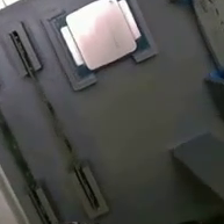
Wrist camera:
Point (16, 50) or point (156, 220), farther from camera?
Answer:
I'd go with point (156, 220).
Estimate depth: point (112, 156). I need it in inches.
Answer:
Roughly 13.4 inches from the viewpoint.
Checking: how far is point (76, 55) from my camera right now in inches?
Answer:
It's about 12.4 inches away.
